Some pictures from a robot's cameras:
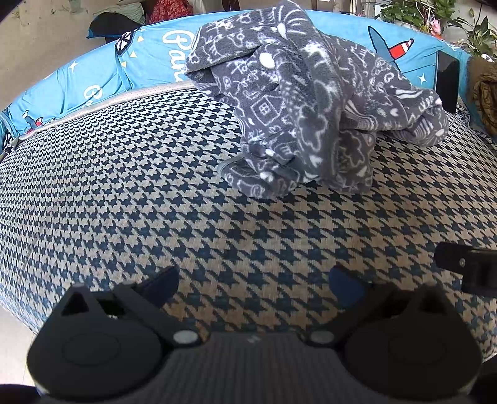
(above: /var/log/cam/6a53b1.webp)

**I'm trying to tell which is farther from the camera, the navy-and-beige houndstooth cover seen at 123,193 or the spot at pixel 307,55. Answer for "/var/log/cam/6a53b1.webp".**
navy-and-beige houndstooth cover seen at 123,193

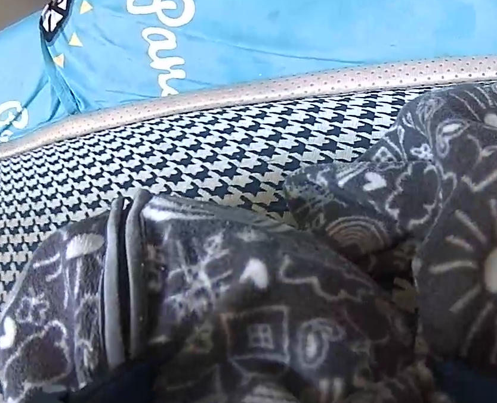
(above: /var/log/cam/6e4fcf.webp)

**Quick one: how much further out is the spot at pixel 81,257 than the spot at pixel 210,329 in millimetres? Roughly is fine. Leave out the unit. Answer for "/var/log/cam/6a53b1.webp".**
46

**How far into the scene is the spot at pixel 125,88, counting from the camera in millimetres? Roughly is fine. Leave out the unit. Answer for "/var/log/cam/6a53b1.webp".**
463

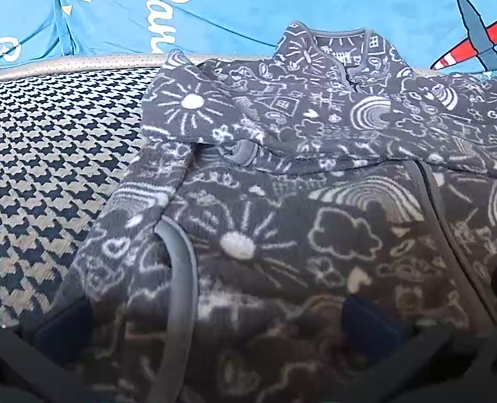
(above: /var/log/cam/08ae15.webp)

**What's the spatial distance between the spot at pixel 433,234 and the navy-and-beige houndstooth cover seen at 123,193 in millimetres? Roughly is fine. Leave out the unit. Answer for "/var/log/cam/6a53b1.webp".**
370

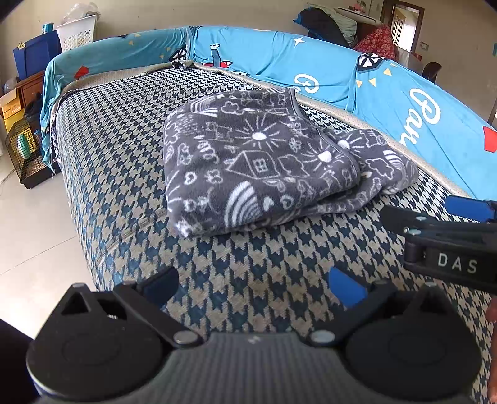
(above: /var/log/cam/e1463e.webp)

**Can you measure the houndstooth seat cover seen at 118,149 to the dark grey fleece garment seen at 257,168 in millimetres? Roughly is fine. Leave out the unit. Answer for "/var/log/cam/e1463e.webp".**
248

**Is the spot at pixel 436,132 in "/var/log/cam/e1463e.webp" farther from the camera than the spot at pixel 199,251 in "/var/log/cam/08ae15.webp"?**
Yes.

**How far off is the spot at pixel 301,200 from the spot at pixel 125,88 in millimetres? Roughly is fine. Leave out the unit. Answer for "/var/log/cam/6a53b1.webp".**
542

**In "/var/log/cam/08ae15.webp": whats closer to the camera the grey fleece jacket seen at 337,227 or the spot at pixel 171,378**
spot at pixel 171,378

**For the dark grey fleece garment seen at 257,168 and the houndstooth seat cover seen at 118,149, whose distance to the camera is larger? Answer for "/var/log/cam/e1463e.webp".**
houndstooth seat cover

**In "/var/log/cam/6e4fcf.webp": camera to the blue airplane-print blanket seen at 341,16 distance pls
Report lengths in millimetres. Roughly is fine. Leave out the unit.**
410

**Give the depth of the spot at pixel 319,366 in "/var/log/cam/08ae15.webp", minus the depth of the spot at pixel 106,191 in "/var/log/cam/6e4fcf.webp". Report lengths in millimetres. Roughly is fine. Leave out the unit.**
-273

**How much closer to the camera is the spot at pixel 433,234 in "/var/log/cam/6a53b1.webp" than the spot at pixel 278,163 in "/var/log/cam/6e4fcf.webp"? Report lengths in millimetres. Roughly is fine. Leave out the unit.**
147

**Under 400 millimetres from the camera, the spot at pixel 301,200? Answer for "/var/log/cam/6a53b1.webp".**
Yes.

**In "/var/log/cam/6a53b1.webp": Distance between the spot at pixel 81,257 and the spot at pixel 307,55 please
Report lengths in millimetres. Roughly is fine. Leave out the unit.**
292

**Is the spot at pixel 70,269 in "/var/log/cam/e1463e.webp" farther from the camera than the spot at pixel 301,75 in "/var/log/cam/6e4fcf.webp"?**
Yes.

